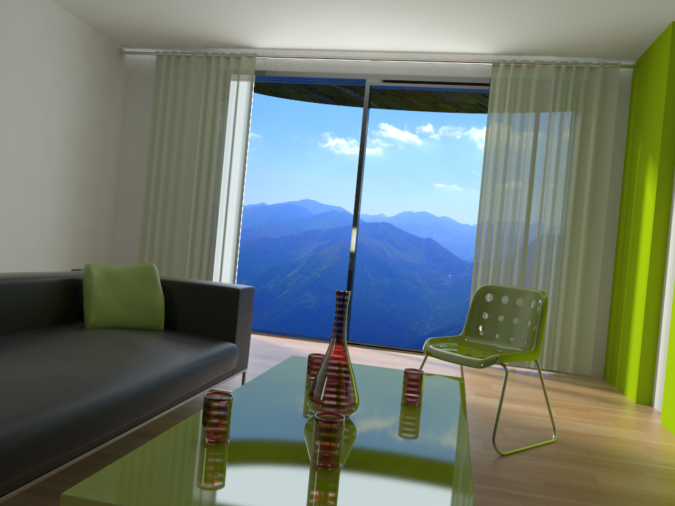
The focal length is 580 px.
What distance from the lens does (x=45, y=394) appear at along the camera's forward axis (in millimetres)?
1764

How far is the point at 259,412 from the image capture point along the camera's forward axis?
1.82 meters

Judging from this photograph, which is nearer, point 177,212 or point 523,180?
point 523,180

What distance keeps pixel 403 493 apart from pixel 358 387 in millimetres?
963

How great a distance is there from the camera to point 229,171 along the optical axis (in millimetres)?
5464

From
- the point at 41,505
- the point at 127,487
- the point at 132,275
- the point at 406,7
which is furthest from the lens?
the point at 406,7

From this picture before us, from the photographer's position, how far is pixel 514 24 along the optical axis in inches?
169

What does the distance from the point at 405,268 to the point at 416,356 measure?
636cm

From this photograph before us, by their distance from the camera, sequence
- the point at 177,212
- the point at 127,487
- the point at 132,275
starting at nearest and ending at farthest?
1. the point at 127,487
2. the point at 132,275
3. the point at 177,212

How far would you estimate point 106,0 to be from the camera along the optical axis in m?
4.55

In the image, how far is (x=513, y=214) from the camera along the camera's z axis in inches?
194

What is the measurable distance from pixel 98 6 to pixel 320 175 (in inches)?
276

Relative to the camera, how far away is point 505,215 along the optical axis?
4.97 meters

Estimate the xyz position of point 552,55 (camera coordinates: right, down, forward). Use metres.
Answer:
(1.78, -1.64, 4.84)

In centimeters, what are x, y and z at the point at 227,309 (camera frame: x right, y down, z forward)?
(-58, 30, 309)

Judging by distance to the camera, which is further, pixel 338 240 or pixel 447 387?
pixel 338 240

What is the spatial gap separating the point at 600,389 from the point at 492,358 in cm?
215

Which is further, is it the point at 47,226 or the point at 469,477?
the point at 47,226

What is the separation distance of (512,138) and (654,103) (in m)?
1.10

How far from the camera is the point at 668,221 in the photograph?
3996 millimetres

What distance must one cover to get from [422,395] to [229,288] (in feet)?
4.49

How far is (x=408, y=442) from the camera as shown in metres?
1.66

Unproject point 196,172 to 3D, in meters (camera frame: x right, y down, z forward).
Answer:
(-1.33, -0.75, 5.51)
